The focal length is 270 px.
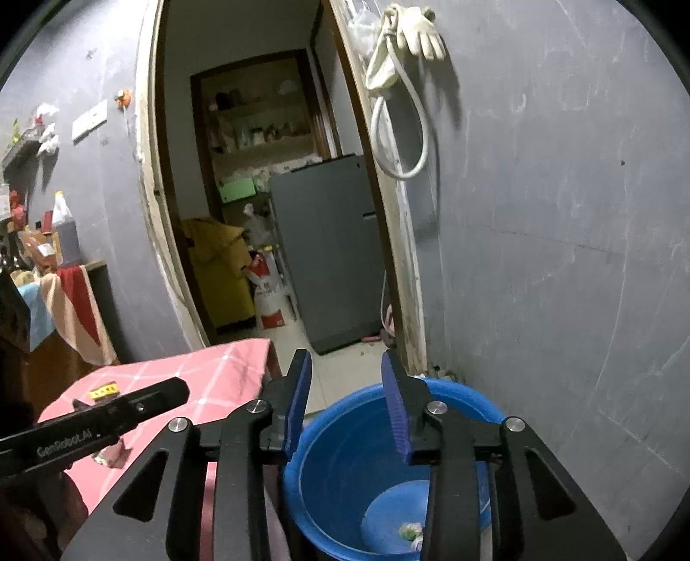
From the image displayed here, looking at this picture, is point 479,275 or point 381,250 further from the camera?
point 381,250

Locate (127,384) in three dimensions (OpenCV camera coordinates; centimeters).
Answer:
(-38.4, 17.4, 33.4)

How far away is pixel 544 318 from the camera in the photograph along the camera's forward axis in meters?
0.44

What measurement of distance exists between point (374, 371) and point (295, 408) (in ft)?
3.45

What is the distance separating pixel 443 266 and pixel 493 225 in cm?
29.2

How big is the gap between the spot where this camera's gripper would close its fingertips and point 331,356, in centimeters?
117.2

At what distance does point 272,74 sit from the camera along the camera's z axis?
156.0 cm

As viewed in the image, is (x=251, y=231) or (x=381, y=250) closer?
(x=381, y=250)

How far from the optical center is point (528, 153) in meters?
0.36

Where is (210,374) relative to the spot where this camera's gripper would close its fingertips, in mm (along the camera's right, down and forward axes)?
(-186, 85, 196)

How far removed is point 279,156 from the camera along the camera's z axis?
70.21 inches

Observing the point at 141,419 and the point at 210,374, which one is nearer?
the point at 141,419

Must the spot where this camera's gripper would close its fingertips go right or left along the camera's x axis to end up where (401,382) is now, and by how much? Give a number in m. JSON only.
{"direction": "right", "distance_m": 0.021}

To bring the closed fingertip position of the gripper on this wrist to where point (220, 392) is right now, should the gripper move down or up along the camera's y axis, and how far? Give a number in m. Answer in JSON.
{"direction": "down", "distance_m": 0.091}

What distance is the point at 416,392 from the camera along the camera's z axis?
8.9 cm

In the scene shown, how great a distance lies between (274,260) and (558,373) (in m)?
1.60

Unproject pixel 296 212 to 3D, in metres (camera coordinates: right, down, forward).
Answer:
(-0.188, -0.307, 1.044)

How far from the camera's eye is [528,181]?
39.0 cm

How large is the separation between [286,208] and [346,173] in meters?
0.30

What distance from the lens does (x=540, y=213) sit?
0.39 metres

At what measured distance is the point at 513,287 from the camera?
0.53 m

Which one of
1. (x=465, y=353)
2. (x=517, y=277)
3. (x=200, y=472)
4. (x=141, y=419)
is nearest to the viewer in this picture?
(x=200, y=472)

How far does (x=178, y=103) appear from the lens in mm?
1385

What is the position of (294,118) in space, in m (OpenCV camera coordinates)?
(-0.365, -1.290, 1.709)

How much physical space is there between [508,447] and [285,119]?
217.2cm

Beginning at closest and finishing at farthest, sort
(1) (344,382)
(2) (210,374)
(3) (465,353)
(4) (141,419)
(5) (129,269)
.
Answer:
(4) (141,419) → (2) (210,374) → (5) (129,269) → (3) (465,353) → (1) (344,382)

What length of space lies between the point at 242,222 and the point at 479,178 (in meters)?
1.52
